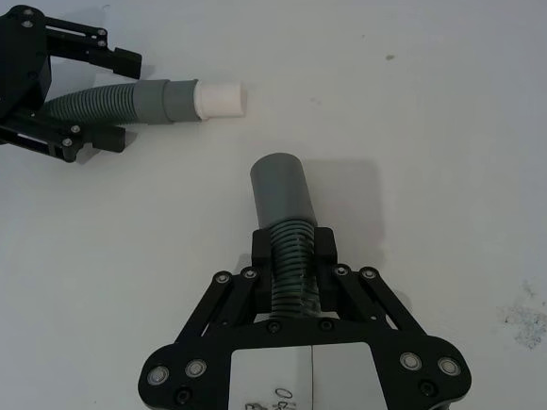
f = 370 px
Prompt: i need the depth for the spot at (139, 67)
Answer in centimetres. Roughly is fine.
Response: 24 centimetres.

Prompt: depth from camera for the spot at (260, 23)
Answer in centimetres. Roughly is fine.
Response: Roughly 25 centimetres from the viewpoint.

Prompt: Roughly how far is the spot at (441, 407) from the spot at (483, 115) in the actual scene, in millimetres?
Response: Roughly 153 millimetres in a straight line.

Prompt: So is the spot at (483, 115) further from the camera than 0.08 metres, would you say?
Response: yep

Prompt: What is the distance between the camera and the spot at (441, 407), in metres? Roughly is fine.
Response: That's 0.10 metres.

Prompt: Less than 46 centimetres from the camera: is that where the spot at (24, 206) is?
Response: yep

